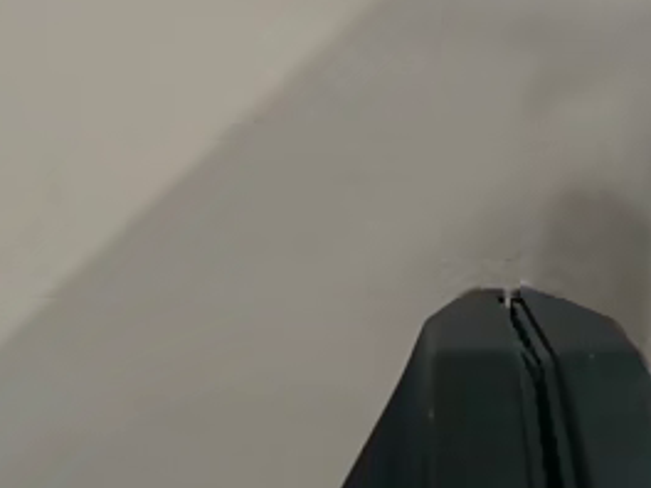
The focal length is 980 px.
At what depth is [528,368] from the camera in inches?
3.00

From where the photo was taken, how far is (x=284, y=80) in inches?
16.43

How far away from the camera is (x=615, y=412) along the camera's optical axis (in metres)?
0.070

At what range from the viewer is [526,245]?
0.269 metres

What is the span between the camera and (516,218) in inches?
11.21

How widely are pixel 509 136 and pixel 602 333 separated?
0.258m

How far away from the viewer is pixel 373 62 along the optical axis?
1.366 feet

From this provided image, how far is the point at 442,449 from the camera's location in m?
0.067

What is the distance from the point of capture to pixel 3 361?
0.880 feet

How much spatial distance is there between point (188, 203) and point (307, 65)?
0.123 meters

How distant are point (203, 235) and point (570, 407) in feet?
0.814

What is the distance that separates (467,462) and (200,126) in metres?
0.335

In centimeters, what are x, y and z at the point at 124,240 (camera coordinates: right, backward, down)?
(-6.3, -31.7, -0.1)

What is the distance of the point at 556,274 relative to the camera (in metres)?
0.254

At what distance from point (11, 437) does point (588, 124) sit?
20.8cm

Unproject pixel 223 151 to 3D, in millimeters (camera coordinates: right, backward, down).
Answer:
(-37, -365, -34)

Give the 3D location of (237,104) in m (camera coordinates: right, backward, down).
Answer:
(-0.035, -0.404, -0.057)

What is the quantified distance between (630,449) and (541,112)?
291mm
